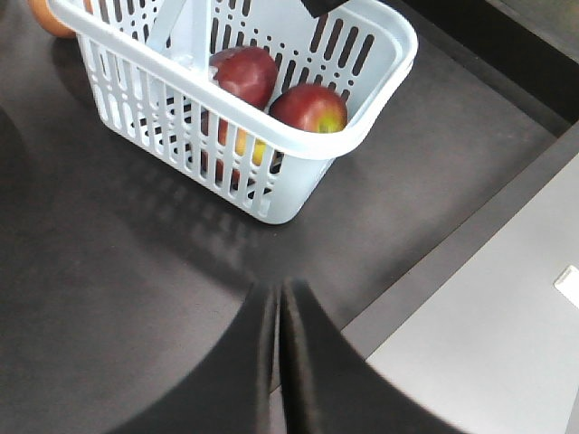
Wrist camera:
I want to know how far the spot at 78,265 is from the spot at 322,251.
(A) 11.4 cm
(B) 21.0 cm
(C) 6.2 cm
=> B
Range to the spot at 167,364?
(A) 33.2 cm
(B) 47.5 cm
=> A
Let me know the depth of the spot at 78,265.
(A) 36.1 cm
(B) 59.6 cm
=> A
